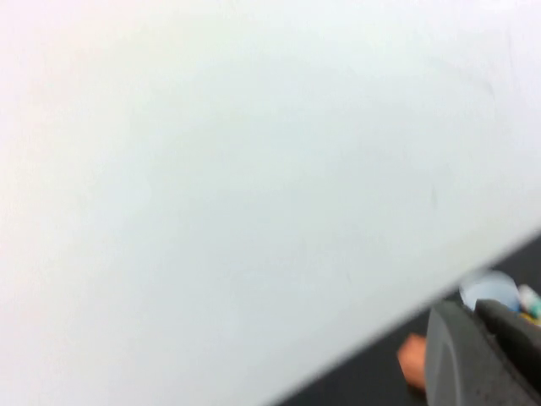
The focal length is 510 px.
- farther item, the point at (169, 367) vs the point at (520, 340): the point at (169, 367)
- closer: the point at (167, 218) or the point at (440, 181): the point at (167, 218)
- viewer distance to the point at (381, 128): 61cm
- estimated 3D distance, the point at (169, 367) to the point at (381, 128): 37cm
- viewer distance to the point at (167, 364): 60cm
